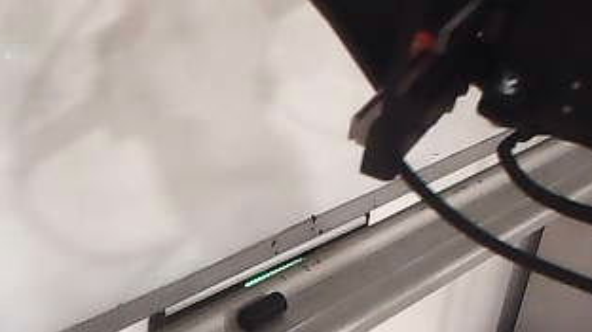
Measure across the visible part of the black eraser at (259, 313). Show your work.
Actual span ≈ 3.4 cm
Edge pixels: (240, 323), (286, 300)
Span in the image = √((286 − 240)² + (323 − 300)²) = 51 px
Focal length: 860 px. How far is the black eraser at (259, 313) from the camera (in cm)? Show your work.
Depth = focal length × actual span ÷ span in the image = 860 × 3.4 ÷ 51 = 57.3 cm
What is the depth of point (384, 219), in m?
0.652
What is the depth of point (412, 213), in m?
0.669
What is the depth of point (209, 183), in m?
0.502
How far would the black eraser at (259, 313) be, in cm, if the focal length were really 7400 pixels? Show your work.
Depth = focal length × actual span ÷ span in the image = 7400 × 3.4 ÷ 51 = 493.3 cm
